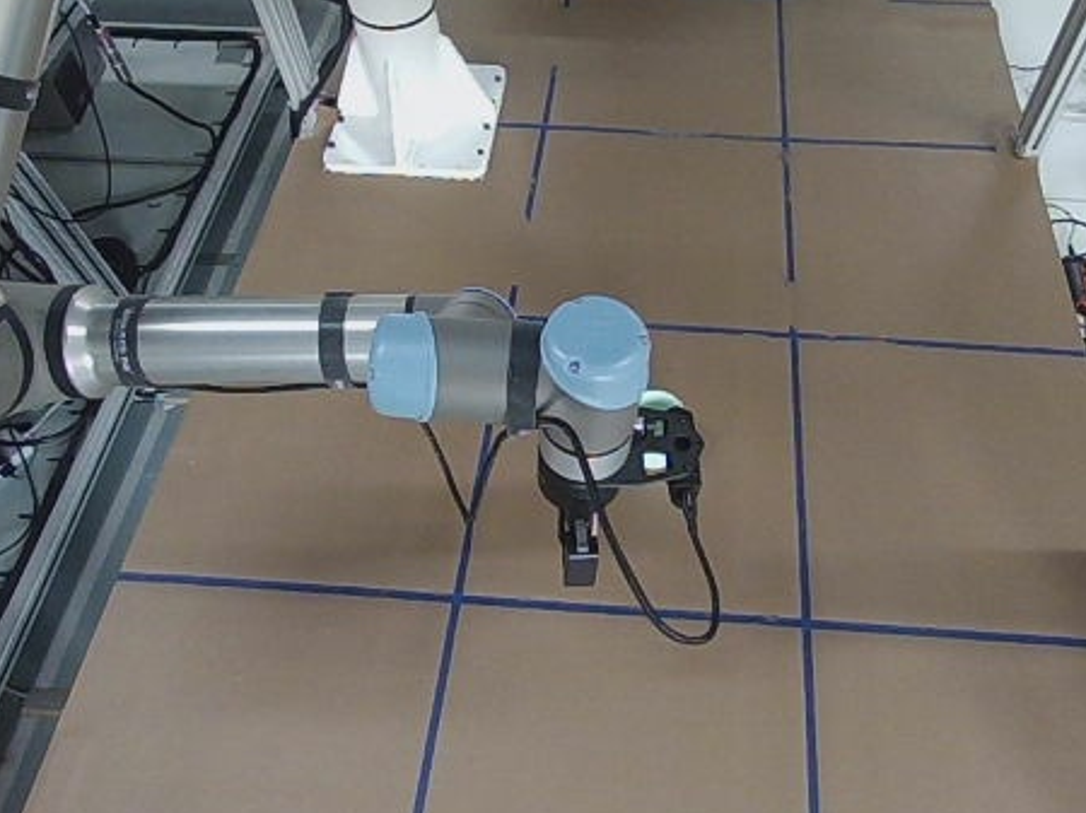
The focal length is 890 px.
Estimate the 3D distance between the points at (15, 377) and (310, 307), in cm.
21.6
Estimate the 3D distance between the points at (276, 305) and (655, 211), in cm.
74.3
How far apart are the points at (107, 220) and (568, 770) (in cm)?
203.0
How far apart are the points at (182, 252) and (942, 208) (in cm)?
186.4
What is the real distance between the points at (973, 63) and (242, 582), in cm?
142.9
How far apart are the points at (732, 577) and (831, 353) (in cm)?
35.7
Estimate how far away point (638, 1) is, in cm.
169.2
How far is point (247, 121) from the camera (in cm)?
257.8
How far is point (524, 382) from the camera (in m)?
0.612
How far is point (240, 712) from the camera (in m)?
0.953
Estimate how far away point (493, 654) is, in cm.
98.6
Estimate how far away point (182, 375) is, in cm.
72.7
